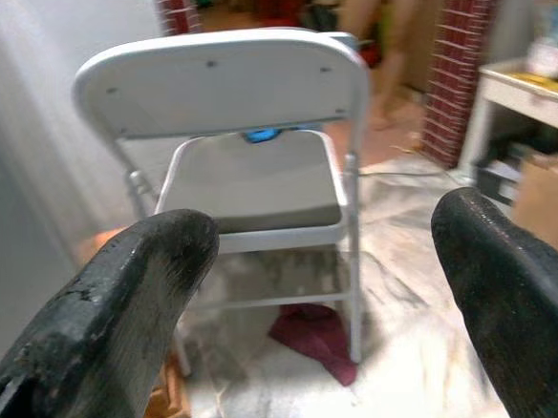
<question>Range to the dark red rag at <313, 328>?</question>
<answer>around 97.2 cm</answer>
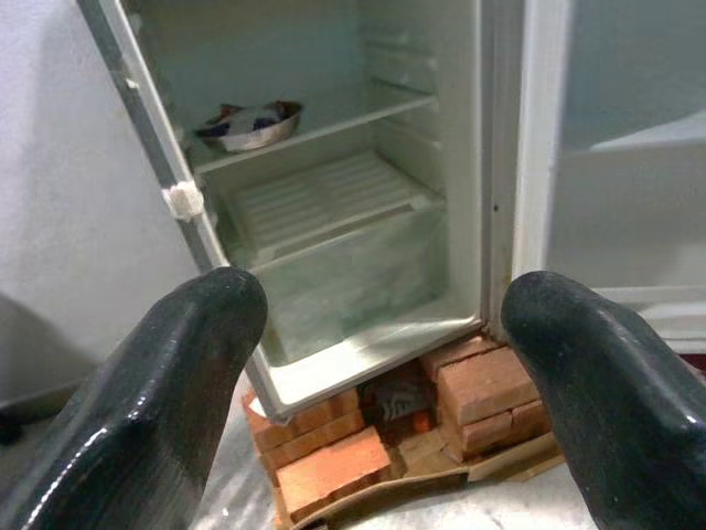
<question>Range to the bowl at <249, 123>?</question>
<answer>around 61.9 cm</answer>
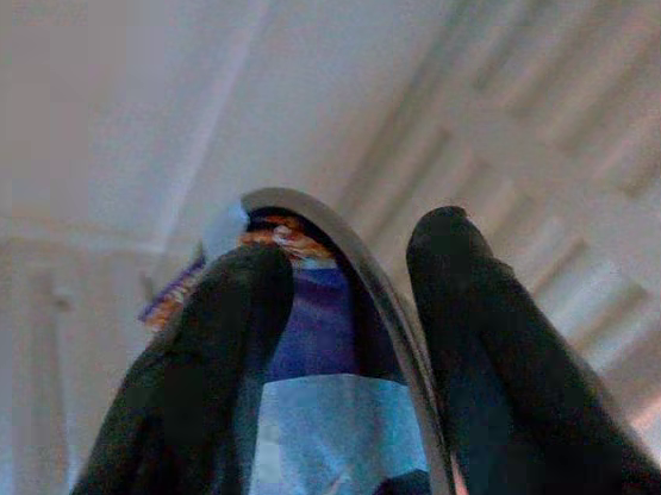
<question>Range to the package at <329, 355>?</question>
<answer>around 10.3 cm</answer>
